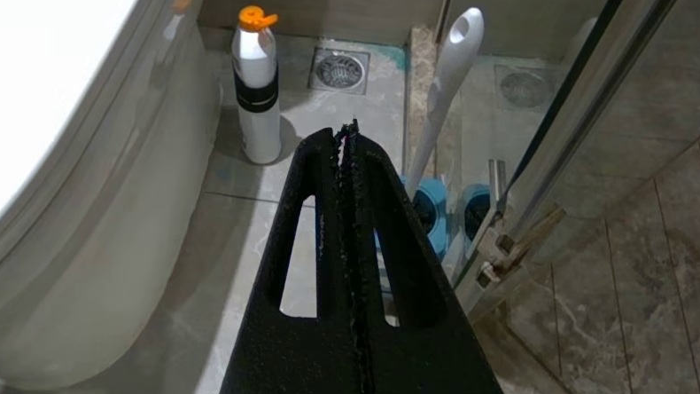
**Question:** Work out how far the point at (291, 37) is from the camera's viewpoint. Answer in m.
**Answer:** Looks like 0.991 meters.

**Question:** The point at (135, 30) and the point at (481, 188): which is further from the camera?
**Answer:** Farther: the point at (481, 188)

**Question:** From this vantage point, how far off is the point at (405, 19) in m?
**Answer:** Estimated at 0.958 meters.

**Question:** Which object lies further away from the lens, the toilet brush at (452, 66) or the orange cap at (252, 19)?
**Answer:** Probably the orange cap.

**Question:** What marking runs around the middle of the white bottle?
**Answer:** A black band

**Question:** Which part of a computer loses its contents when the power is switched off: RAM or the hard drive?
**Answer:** RAM

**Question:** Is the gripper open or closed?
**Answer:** The gripper is closed, with its fingertips together.

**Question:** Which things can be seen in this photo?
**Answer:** A white bottle, a brush in a holder, floor drains, a glass panel, a rounded white fixture and a black gripper are in view.

